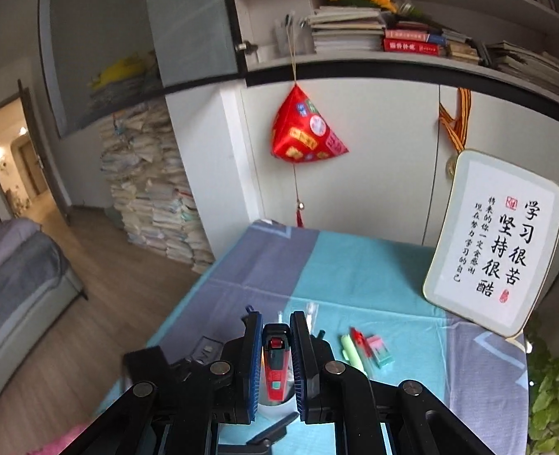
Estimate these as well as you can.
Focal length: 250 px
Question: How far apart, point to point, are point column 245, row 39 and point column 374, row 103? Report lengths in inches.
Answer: approx 16.1in

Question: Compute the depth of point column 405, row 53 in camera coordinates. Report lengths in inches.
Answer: I'd estimate 16.9in.

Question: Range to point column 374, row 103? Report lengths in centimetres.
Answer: 51.6cm.

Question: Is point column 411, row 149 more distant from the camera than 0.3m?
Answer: yes

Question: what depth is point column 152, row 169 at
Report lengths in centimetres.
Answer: Its depth is about 106.4cm.

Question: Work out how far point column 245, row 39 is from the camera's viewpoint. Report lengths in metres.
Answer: About 0.581m from the camera.

